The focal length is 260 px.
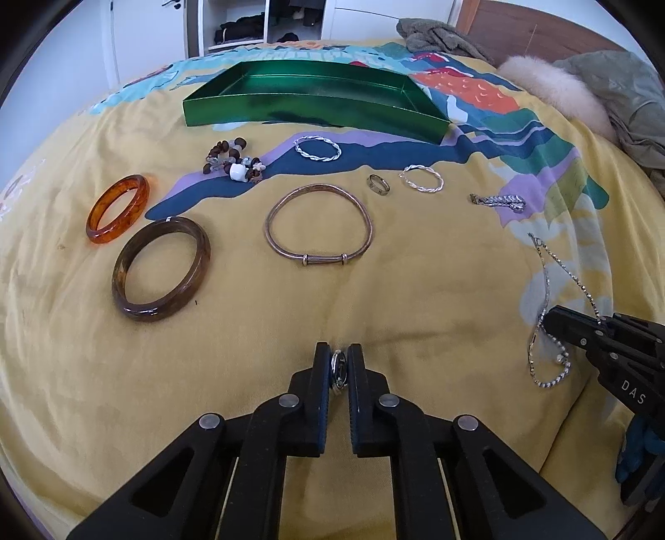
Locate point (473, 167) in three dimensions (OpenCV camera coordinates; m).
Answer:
(0.145, -0.124, 0.227)

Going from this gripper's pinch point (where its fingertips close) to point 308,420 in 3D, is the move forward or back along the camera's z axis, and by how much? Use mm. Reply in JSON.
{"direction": "back", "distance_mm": 56}

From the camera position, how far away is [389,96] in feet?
1.043

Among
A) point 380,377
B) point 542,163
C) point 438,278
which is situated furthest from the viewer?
point 542,163

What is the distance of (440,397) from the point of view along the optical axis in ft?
0.363

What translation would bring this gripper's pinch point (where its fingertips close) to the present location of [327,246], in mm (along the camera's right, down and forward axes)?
(-6, -57, 25)

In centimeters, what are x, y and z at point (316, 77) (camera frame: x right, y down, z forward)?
(-3.8, -35.4, 33.4)

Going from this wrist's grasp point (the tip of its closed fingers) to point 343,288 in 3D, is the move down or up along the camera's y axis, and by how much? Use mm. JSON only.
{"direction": "up", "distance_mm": 32}

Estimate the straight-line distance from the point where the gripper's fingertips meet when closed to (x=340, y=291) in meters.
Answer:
0.031

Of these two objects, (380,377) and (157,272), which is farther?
(157,272)

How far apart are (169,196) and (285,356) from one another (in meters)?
0.157

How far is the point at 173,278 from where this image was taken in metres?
0.130

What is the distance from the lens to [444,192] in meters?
0.201

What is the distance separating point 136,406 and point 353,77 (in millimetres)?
505

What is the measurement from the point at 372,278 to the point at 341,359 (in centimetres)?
4.9

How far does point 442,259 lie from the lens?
0.149 meters

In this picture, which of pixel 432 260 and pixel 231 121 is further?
pixel 231 121

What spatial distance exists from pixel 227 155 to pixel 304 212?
9.6 cm

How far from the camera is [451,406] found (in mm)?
108

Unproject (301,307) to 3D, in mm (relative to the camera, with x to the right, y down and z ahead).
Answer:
(-19, 13, 132)

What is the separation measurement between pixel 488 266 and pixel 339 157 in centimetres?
14.6

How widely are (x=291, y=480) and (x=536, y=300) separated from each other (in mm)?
191

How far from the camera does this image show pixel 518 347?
0.423ft

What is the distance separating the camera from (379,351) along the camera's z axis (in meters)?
0.122

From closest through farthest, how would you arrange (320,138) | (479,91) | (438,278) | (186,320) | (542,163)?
1. (186,320)
2. (438,278)
3. (320,138)
4. (542,163)
5. (479,91)

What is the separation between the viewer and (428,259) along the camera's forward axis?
148mm

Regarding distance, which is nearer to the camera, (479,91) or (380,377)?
(380,377)
